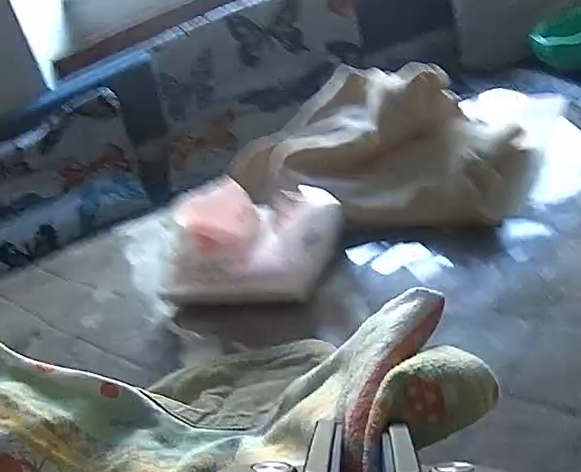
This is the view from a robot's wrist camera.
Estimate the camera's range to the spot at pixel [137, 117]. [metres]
1.956 metres
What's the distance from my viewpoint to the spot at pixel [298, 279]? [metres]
0.410 metres
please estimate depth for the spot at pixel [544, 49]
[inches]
59.2 inches
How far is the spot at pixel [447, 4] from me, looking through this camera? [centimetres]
188.3 centimetres
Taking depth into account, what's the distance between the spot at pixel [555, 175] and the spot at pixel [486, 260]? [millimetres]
105 millimetres
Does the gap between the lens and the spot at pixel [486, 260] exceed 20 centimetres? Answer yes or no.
yes
